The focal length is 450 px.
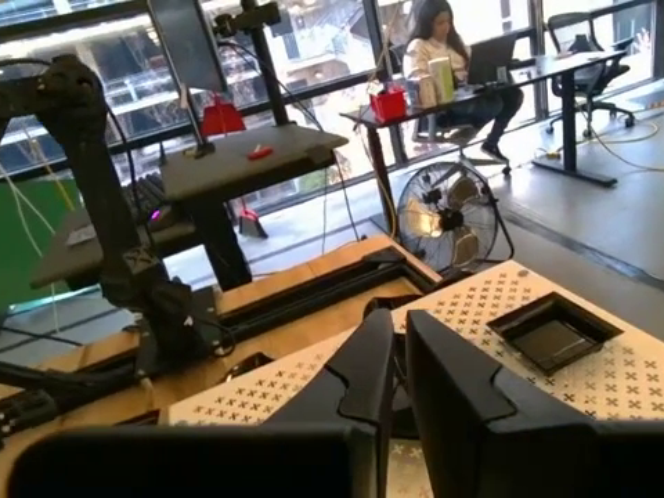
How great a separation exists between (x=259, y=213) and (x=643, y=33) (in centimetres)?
398.1

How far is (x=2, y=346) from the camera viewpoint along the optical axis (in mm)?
2843

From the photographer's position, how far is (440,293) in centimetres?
39.4

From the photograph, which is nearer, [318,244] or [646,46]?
[318,244]

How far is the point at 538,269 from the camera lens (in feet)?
7.124

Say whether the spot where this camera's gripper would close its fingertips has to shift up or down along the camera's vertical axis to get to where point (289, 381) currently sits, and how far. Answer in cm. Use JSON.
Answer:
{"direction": "down", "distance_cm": 8.1}

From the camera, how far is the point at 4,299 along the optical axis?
3044 millimetres

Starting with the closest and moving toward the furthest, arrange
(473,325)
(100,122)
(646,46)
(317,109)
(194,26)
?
(473,325), (100,122), (194,26), (317,109), (646,46)

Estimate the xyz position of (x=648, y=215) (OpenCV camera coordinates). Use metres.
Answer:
(1.735, -0.186, 2.330)

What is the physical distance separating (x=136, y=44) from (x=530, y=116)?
3335 millimetres

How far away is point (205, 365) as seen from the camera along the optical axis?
2.149 feet

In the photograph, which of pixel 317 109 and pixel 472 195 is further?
pixel 317 109

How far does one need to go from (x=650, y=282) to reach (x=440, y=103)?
4.280 ft

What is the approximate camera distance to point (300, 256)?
2928 millimetres

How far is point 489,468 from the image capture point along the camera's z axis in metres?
0.055

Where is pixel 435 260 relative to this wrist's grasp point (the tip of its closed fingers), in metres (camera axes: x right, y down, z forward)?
(0.507, 0.041, 2.134)

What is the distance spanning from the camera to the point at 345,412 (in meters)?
0.060

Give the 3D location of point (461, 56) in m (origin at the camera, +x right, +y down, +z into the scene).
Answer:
(0.801, -1.191, 2.710)

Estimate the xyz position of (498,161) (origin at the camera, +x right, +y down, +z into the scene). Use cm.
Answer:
(125.9, -66.1, 329.5)

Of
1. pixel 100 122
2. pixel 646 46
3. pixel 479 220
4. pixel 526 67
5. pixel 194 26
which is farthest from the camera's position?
pixel 646 46

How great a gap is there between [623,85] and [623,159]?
174.3 centimetres

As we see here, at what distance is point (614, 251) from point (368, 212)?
5.367 ft

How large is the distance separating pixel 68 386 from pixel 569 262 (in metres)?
2.175

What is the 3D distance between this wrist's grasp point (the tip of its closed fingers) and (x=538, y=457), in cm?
6.6

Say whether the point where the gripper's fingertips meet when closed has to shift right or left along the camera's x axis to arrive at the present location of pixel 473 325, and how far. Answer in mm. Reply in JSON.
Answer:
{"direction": "right", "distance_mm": 93}

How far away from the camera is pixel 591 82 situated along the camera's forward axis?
3.376 m

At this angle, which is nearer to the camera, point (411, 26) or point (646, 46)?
point (411, 26)
